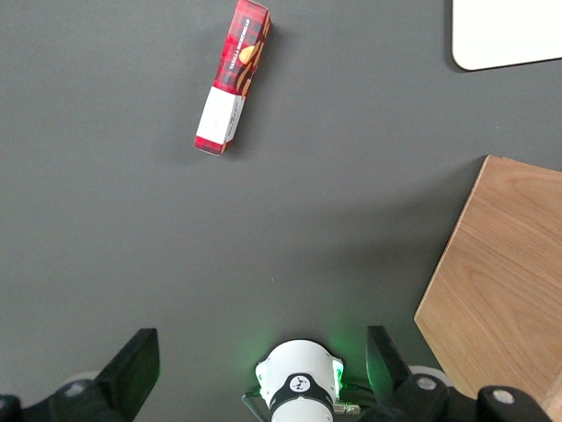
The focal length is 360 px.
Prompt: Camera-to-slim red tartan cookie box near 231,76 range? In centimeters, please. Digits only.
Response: 49.7

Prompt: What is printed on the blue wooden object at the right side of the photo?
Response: The wooden object at the right is light brown, not blue, and no print is visible on it.

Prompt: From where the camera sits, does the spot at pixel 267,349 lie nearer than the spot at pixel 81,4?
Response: Nope.

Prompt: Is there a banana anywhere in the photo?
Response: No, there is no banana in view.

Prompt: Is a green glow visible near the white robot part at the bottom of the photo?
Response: Yes, a green glow shines beside the white robot part.

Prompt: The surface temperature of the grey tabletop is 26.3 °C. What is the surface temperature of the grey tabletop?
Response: 26.3 °C

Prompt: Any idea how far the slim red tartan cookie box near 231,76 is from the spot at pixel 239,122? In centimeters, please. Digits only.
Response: 12.0

